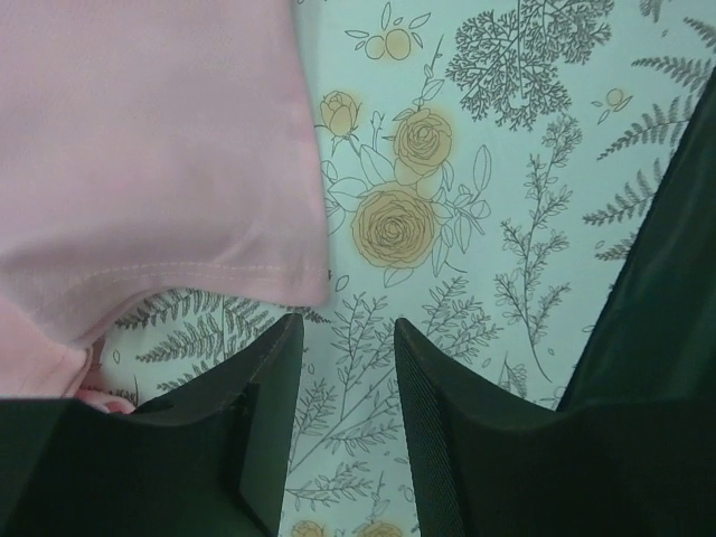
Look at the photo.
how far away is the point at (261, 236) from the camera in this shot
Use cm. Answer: 20.3
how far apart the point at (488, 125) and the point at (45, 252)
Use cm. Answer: 19.7
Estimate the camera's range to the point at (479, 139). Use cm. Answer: 19.9
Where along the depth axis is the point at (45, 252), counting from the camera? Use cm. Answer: 17.6
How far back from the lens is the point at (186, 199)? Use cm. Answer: 19.7
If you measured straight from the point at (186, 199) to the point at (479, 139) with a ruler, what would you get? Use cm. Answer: 13.6
